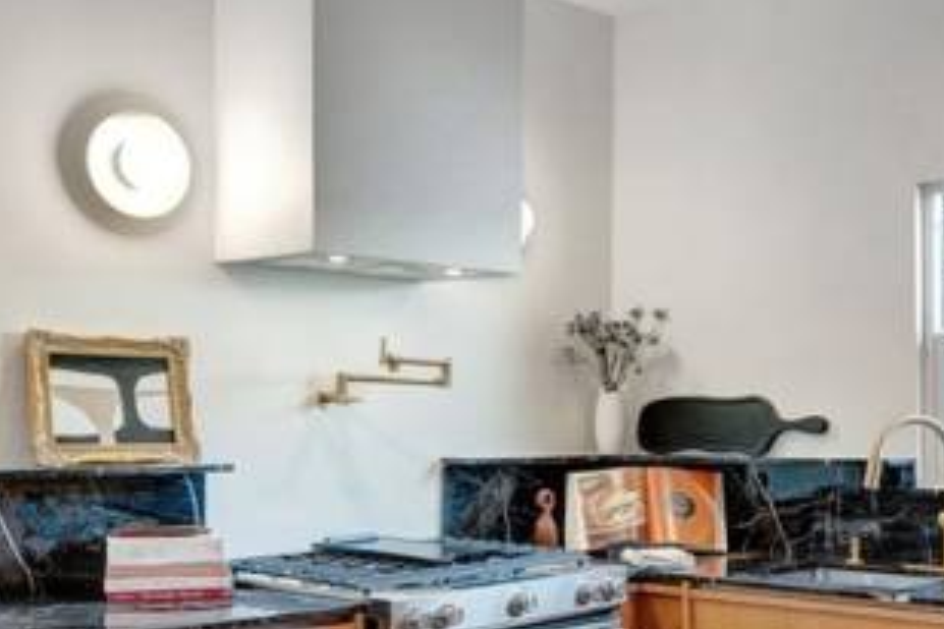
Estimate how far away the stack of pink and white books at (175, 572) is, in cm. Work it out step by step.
Edge pixels: (104, 570), (231, 565)
Actual span ≈ 26.4 cm
Apparent span = √((231 − 104)² + (570 − 565)²) = 127 px
Focal length ≈ 1360 px
Distance from the camera = focal length × actual span ÷ apparent span = 1360 × 26.4 ÷ 127 = 282.7 cm
